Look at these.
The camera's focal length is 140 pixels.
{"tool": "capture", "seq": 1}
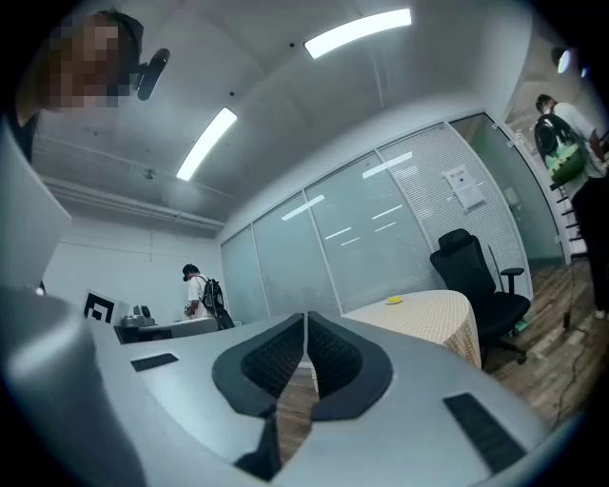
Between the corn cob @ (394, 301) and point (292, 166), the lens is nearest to the corn cob @ (394, 301).
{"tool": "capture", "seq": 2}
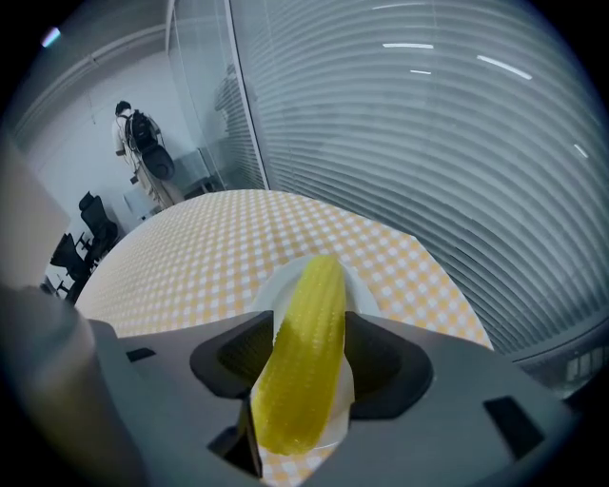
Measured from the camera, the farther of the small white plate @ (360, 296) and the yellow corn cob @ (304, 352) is the small white plate.
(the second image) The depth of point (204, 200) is thirty-four centimetres.
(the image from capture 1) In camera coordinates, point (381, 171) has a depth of one hundred forty-four centimetres.
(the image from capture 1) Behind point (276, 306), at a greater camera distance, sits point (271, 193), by thirty-two centimetres.
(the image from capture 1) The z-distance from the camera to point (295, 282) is one hundred eighty-one centimetres.
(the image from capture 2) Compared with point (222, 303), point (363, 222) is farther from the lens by seven centimetres.
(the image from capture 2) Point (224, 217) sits twenty-seven centimetres from the camera.
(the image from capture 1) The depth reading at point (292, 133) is two hundred twelve centimetres.
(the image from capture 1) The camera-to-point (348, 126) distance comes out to one hundred sixty-eight centimetres.
